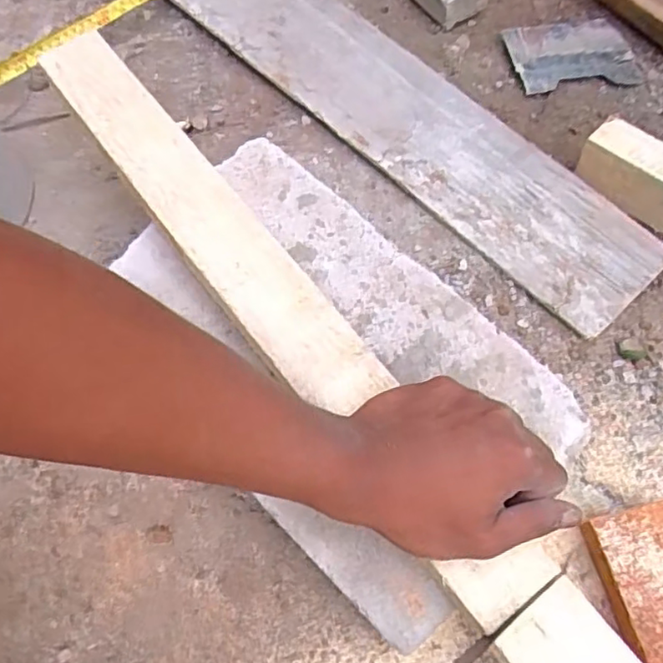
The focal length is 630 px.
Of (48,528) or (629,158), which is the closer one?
(48,528)

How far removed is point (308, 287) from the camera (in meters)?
0.415

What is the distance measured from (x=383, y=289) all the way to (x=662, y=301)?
9.88 inches

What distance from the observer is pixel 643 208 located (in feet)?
1.764

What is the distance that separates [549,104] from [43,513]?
584 millimetres

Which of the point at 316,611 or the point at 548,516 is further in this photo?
the point at 316,611

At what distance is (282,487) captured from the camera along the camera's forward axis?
0.287 meters

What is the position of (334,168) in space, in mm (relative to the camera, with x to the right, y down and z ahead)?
(3, -156, 599)

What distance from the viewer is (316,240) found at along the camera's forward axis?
0.473m

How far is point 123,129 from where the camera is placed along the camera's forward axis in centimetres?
46.8

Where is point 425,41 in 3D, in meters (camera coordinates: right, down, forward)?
(0.101, -0.313, 0.676)

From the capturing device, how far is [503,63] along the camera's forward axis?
654mm

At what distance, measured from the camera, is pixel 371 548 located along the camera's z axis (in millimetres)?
385

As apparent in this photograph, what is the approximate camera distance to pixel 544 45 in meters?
0.644

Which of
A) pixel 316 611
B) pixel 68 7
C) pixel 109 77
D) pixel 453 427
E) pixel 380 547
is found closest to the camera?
pixel 453 427

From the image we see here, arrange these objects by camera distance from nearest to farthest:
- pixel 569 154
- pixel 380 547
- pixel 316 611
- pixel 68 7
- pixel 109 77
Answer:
pixel 380 547, pixel 316 611, pixel 109 77, pixel 569 154, pixel 68 7

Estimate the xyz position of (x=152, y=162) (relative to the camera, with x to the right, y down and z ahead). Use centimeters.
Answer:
(-12.9, -12.2, 45.3)

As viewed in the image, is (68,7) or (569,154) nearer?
(569,154)

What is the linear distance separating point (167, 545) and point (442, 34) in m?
0.575

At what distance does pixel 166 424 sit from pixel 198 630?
0.270m

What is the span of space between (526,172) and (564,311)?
13.5cm

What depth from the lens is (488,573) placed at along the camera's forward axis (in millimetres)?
342

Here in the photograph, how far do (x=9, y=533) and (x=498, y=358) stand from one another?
0.387 meters
